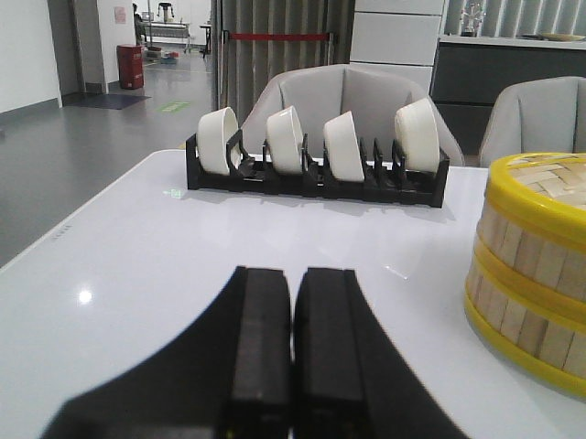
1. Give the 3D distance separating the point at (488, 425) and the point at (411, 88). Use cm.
84.4 cm
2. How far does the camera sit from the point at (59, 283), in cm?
46.1 cm
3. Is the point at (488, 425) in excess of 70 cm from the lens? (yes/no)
No
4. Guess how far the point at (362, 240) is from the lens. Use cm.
58.8 cm
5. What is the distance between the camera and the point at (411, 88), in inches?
41.0 in
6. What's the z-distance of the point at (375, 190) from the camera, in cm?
70.1 cm
